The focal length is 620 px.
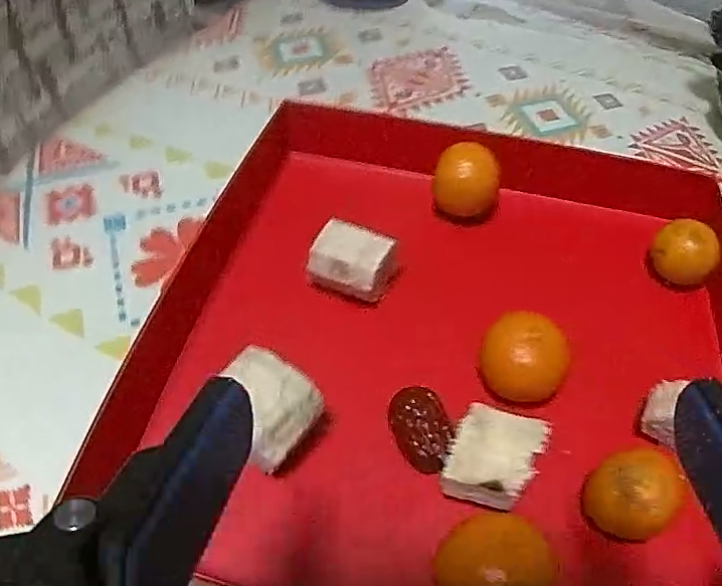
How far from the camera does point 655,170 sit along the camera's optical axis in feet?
0.934

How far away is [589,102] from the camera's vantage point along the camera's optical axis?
1.293ft

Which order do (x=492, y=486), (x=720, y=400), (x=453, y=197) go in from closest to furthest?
(x=720, y=400) → (x=492, y=486) → (x=453, y=197)

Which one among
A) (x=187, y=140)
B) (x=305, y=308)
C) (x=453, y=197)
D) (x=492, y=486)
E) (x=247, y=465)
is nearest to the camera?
(x=492, y=486)

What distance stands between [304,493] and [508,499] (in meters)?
0.070

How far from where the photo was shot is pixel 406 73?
1.344ft

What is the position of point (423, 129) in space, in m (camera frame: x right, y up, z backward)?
(0.031, 0.083, -0.305)

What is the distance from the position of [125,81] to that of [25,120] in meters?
0.213

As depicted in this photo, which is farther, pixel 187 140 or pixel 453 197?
pixel 187 140

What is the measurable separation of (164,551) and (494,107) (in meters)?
0.358

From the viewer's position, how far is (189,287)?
24.4cm

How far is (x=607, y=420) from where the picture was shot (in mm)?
227

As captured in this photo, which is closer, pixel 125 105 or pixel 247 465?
pixel 247 465

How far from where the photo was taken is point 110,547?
0.077 metres

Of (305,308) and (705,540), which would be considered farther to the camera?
(305,308)

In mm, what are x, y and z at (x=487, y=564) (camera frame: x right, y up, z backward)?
(33, -78, -162)

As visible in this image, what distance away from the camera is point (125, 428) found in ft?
0.680

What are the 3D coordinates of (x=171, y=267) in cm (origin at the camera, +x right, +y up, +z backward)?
(-9.0, 1.0, -28.3)

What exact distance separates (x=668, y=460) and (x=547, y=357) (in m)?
0.059

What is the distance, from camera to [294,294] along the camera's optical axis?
27.0 centimetres

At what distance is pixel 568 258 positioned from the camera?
0.940 ft

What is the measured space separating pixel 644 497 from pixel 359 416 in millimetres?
106

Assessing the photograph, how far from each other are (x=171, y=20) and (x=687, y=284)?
659 mm
